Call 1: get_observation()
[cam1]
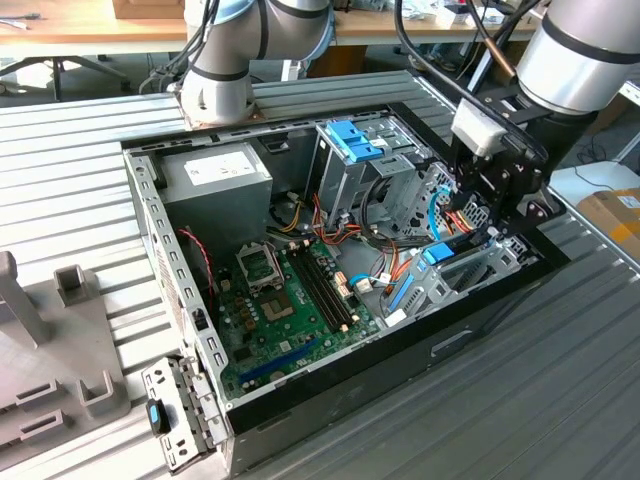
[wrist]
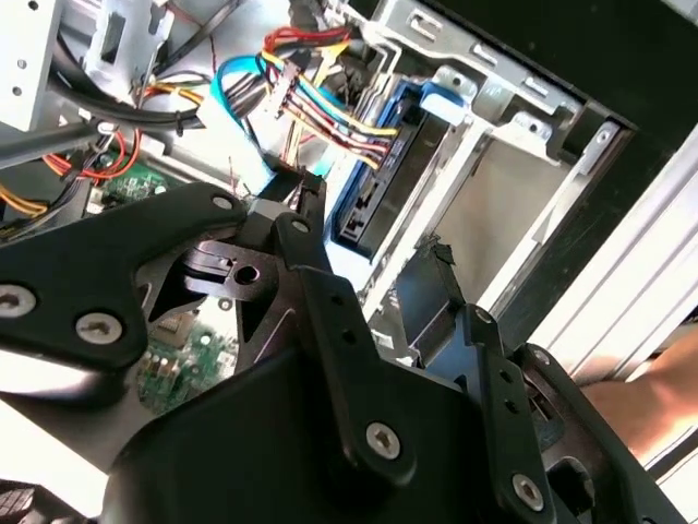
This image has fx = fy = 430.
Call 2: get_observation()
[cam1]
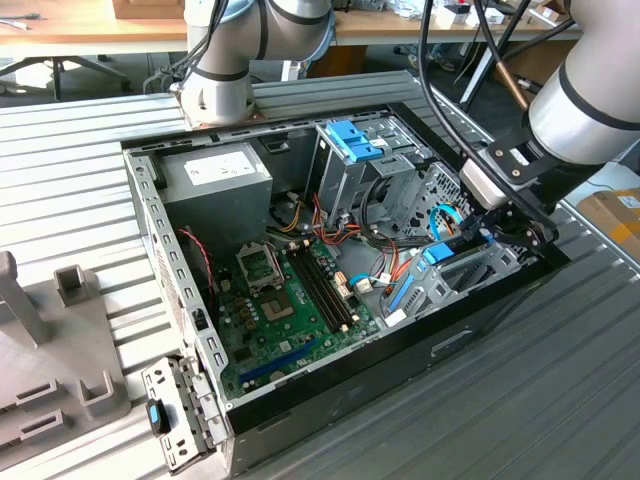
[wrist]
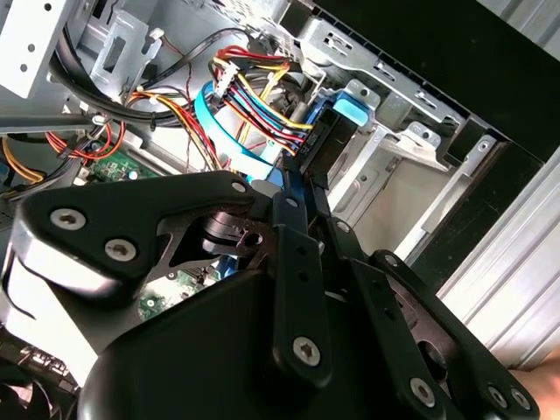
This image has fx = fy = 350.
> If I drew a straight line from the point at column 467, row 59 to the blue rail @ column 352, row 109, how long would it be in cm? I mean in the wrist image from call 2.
around 5.1 cm
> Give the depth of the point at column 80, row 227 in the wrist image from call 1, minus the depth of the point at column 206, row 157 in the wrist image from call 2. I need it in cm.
-18.4 cm
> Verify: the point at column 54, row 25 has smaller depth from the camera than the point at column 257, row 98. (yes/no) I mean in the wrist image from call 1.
yes
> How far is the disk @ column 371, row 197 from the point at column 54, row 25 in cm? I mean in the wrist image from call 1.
around 13.2 cm
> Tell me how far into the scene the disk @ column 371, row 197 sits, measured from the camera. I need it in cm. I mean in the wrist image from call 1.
around 18.8 cm
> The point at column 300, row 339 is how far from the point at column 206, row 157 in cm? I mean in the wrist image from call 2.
around 21.4 cm
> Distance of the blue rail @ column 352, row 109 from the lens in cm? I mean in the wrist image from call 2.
around 16.2 cm
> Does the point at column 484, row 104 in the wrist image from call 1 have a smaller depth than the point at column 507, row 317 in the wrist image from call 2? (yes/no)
yes
